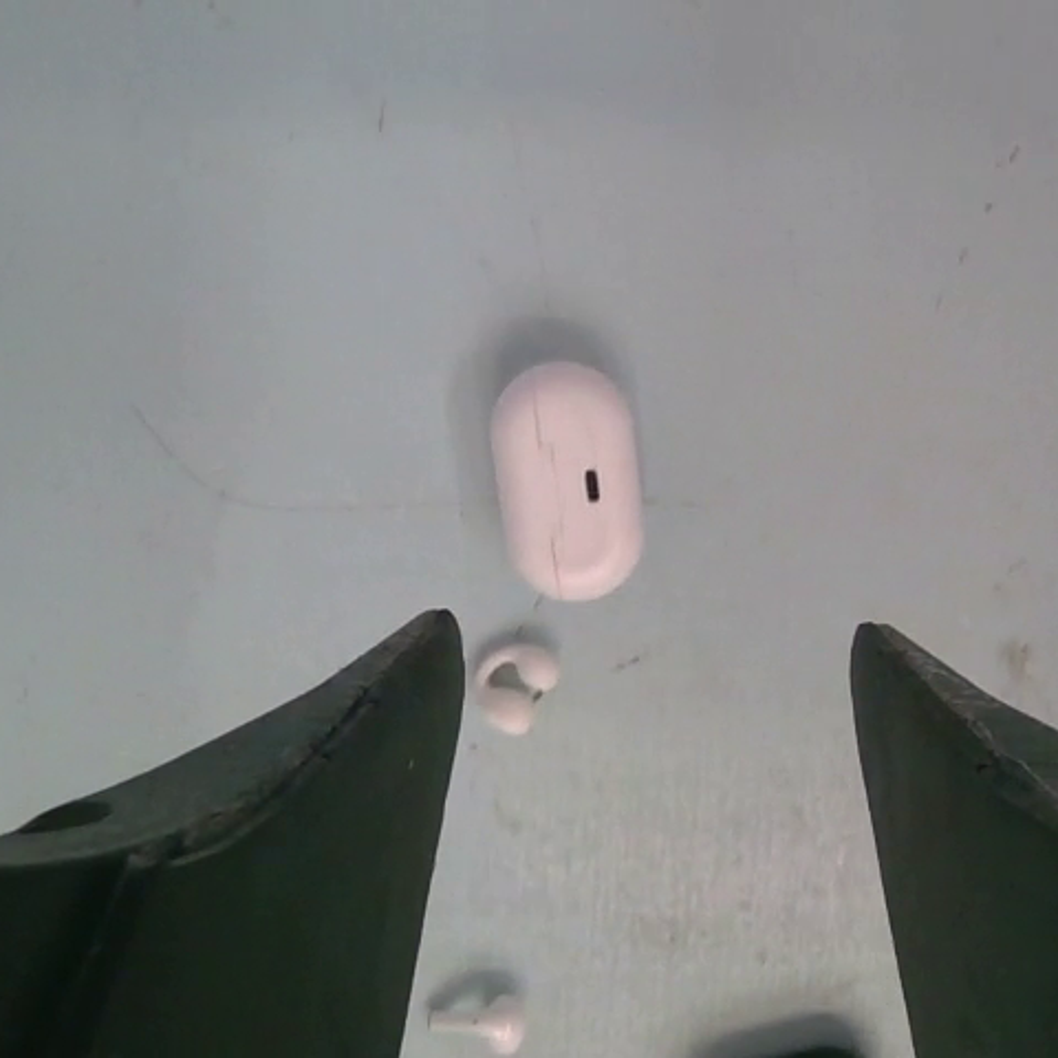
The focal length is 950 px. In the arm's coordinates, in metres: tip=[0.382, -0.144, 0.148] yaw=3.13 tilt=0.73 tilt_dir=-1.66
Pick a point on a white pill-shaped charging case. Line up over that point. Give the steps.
White pill-shaped charging case: at (563, 435)
Spot straight below the gripper: (624, 531)
Error right in the image ≈ -0.016 m
Error up in the image ≈ 0.027 m
Image right, in the arm's axes = (cos(yaw), sin(yaw)) = (cos(3.13), sin(3.13)) = (-1.000, 0.012)
Image up, in the arm's axes = (-sin(yaw), cos(yaw)) = (-0.012, -1.000)
Move = error right × image right + error up × image up = -0.016 × (-1.000, 0.012) + 0.027 × (-0.012, -1.000) = (0.016, -0.027) m
Target = tip + move = (0.382, -0.144) + (0.016, -0.027) = (0.398, -0.171) m
Length of the move = √(0.016² + (-0.027)²) = 0.031 m
Lined up before the move (within 0.02 m)? 0.031 ≥ 0.02, so no
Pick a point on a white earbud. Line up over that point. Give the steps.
White earbud: at (503, 704)
Spot straight below the gripper: (624, 531)
Error right in the image ≈ -0.035 m
Error up in the image ≈ -0.054 m
Image right, in the arm's axes = (cos(yaw), sin(yaw)) = (cos(3.13), sin(3.13)) = (-1.000, 0.012)
Image up, in the arm's axes = (-sin(yaw), cos(yaw)) = (-0.012, -1.000)
Move = error right × image right + error up × image up = -0.035 × (-1.000, 0.012) + (-0.054) × (-0.012, -1.000) = (0.036, 0.054) m
Target = tip + move = (0.382, -0.144) + (0.036, 0.054) = (0.418, -0.090) m
Length of the move = √(0.036² + 0.054²) = 0.065 m
Lined up before the move (within 0.02 m)? 0.065 ≥ 0.02, so no
